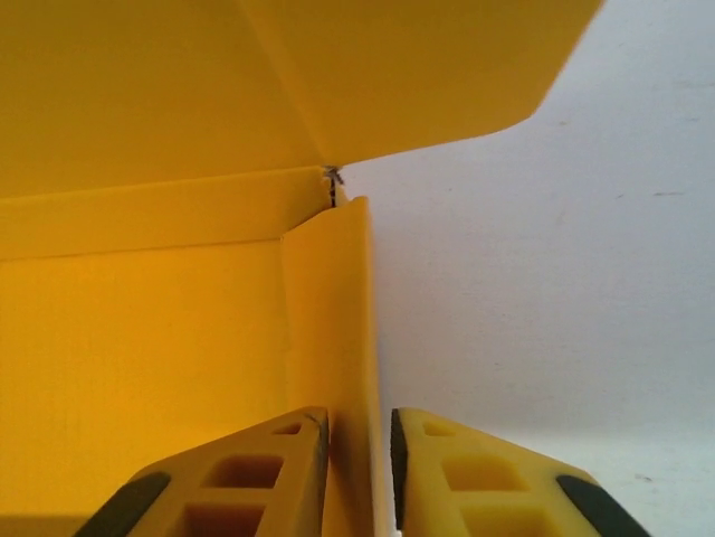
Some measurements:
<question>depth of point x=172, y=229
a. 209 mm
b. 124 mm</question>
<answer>b.</answer>
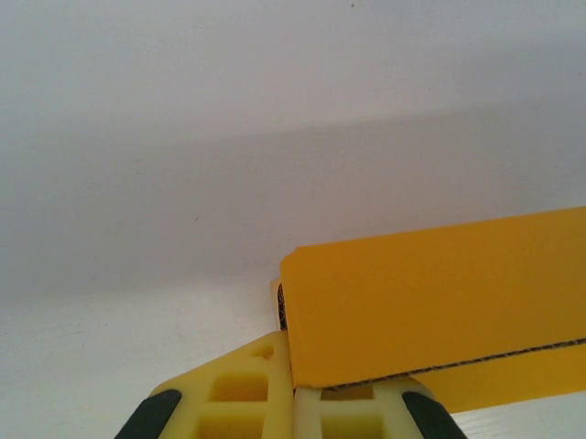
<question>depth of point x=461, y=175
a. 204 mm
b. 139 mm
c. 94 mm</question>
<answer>a.</answer>
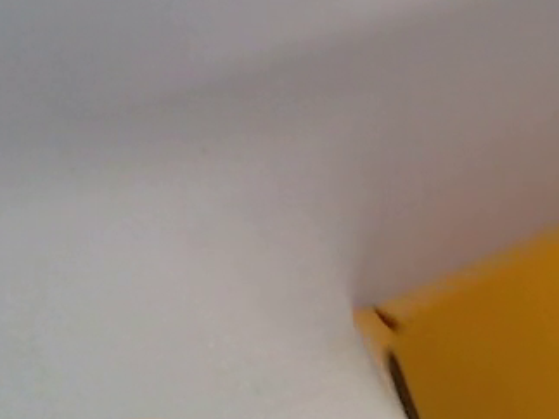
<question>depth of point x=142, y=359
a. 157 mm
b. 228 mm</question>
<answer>b.</answer>
